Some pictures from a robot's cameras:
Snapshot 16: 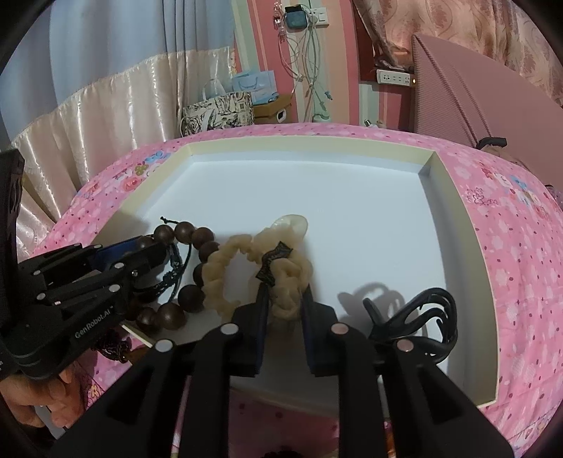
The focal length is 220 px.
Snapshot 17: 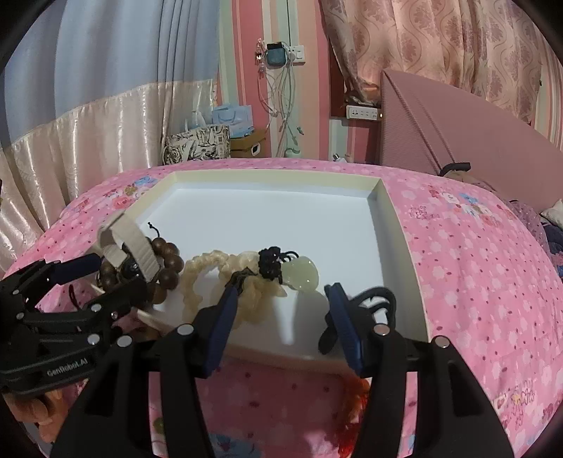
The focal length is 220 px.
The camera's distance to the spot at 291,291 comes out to 17.3 centimetres.
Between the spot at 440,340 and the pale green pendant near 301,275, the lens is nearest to the spot at 440,340.
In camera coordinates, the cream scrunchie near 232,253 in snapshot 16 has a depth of 13.3 centimetres.
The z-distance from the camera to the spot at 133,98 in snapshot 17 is 42.6 centimetres.
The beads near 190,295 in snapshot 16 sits 12.7 centimetres from the camera.
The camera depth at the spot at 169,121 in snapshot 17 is 62.8 centimetres.
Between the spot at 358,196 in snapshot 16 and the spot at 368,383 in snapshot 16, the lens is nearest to the spot at 368,383 in snapshot 16.
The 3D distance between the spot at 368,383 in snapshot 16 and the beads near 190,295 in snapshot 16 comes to 11.6 centimetres.
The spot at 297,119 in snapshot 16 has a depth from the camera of 93.3 centimetres.
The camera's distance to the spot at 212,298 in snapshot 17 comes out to 16.9 centimetres.
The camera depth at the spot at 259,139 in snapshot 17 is 92.3 centimetres.
